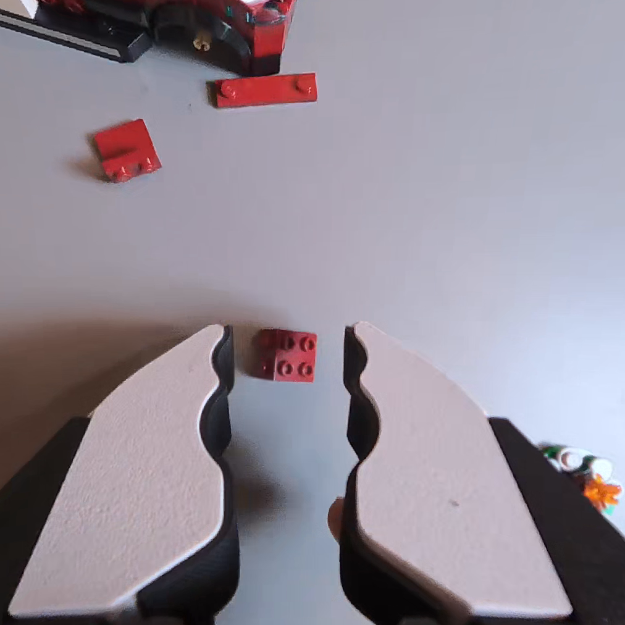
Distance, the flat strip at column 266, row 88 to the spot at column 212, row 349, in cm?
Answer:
9.6
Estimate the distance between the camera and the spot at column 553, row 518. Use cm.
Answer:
7.3
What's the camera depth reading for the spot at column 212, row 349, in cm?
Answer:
11.3
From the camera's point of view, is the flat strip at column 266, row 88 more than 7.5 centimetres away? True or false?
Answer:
True.
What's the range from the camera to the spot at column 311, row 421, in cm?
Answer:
16.0
